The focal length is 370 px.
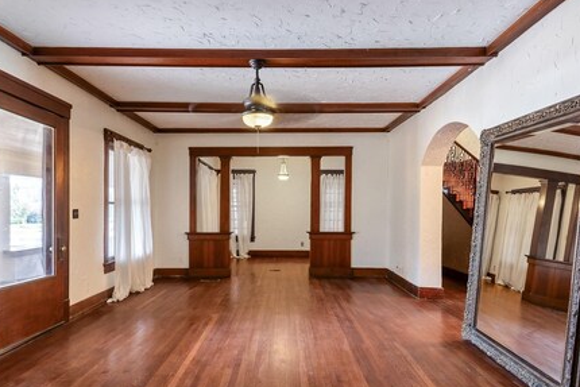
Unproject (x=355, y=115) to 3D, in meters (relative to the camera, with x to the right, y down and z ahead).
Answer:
(1.01, -1.20, 5.83)

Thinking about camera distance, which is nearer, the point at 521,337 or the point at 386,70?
the point at 521,337

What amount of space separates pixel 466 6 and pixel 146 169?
494cm

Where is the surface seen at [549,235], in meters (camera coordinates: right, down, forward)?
(1.88, 0.31, 2.68)

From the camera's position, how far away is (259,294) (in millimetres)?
5502

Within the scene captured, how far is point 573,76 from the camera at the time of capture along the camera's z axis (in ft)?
8.29

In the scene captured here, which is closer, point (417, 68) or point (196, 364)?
point (196, 364)

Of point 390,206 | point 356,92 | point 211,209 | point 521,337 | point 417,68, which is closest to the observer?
point 521,337

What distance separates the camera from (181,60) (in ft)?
11.5

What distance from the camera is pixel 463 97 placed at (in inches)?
161

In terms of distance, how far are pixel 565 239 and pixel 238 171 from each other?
341 inches

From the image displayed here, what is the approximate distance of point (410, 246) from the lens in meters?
5.59

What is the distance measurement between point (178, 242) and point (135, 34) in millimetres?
4381

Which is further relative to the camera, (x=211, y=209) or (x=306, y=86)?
(x=211, y=209)

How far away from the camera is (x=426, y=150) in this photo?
503 centimetres

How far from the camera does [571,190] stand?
2.48m

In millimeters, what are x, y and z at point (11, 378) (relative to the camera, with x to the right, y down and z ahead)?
(-2093, 1391, 2620)

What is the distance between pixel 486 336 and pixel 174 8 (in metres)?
3.73

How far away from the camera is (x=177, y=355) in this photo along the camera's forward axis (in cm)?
308

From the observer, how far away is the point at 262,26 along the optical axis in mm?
3023

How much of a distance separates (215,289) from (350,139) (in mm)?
3640

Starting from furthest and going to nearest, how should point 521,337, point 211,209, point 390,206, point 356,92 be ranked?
1. point 211,209
2. point 390,206
3. point 356,92
4. point 521,337

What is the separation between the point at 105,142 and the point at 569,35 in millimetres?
5005
